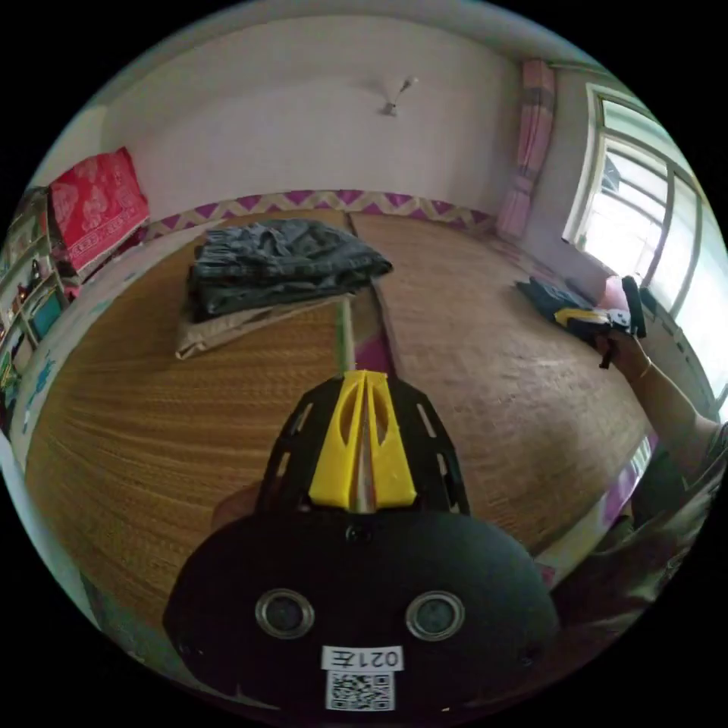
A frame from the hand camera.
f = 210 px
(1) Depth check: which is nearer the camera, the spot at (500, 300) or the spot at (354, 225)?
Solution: Between the spot at (354, 225) and the spot at (500, 300), the nearer to the camera turns out to be the spot at (500, 300).
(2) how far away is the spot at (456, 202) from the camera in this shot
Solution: The range from the camera to the spot at (456, 202) is 1845 mm.
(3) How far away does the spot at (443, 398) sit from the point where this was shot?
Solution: The spot at (443, 398) sits 404 mm from the camera.
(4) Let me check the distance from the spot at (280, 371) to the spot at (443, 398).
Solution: distance from the spot at (280, 371) to the spot at (443, 398) is roughly 316 mm
